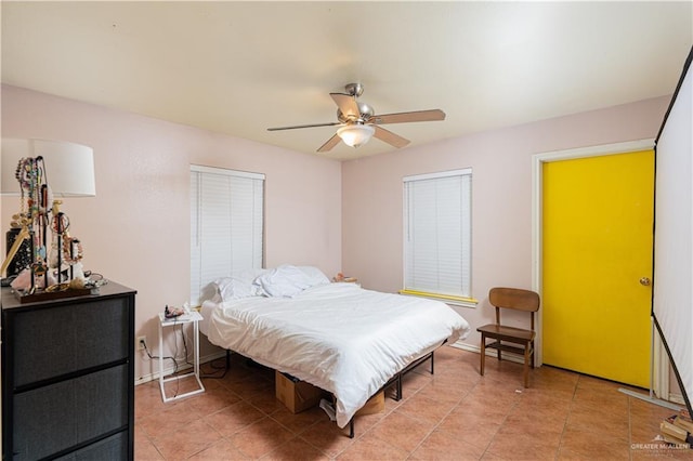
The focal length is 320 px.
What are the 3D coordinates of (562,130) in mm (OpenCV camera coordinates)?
(2122, -984, 3127)

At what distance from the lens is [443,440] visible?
2.14m

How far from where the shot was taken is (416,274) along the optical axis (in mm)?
4289

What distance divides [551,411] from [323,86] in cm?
308

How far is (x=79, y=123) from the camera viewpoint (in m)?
2.67

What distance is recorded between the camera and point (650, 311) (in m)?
2.80

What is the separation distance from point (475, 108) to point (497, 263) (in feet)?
5.53

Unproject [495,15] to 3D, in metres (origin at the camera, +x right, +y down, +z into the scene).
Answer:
(0.77, -1.12, 1.65)

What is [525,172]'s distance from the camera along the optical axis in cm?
335

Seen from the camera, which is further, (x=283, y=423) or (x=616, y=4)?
(x=283, y=423)

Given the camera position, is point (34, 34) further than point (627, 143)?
No

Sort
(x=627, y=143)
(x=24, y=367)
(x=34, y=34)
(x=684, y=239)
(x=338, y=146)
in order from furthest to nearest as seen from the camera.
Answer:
(x=338, y=146), (x=627, y=143), (x=34, y=34), (x=684, y=239), (x=24, y=367)

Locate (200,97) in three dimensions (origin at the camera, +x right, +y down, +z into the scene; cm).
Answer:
(-121, -110, 264)

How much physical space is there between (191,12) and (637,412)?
4024 mm

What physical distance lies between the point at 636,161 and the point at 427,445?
2.98 m

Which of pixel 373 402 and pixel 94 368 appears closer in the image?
pixel 94 368

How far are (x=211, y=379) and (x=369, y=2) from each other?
329cm

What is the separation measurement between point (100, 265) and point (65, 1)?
6.61ft

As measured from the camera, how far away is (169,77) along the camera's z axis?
2.29 meters

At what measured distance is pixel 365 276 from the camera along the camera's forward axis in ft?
15.7

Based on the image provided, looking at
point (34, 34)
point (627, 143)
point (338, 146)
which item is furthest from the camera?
point (338, 146)

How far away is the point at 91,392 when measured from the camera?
4.37ft

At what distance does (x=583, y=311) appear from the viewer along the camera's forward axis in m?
3.14
